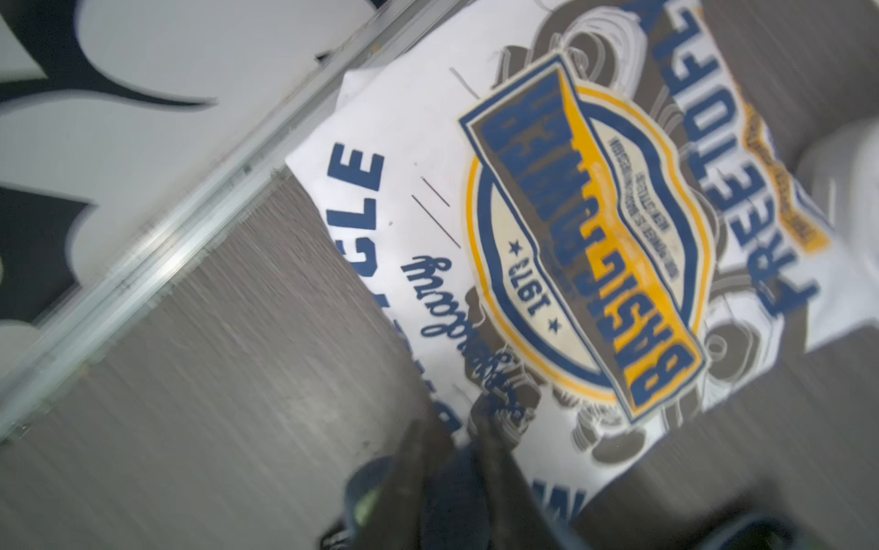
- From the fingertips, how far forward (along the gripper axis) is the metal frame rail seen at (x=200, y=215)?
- 4.8 inches
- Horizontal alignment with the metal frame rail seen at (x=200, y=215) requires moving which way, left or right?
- Left
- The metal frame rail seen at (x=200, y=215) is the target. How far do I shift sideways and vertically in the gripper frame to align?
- 5.8 inches to the left and 1.2 inches up
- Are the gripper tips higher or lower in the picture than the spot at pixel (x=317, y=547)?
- Higher
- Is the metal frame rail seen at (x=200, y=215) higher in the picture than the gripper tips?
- Yes
